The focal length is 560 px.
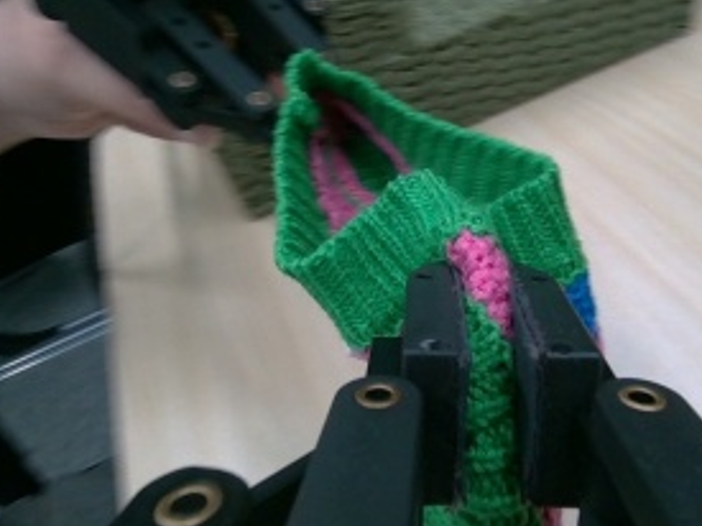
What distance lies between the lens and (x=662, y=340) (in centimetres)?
24.7

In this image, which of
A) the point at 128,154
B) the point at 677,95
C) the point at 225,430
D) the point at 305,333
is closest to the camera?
the point at 225,430

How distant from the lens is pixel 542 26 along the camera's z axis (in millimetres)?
373

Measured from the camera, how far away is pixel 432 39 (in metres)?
0.358

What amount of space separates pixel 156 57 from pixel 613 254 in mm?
239

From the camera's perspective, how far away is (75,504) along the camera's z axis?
395mm

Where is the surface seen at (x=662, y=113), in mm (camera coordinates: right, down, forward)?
(212, -102, 354)

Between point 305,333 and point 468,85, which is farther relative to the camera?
point 468,85

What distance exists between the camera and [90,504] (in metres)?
0.393

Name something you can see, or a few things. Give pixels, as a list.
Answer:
- green ribbing (442,233)

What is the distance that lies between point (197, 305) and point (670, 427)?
1.081 feet

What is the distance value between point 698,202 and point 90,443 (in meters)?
1.137

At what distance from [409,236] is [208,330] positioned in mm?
251

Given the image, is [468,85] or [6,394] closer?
[468,85]

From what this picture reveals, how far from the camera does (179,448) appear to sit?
292mm

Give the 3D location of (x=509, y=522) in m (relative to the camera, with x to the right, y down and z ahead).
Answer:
(0.025, 0.041, 0.084)

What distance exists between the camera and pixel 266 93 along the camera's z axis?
0.182 m

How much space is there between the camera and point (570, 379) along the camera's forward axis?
70 millimetres
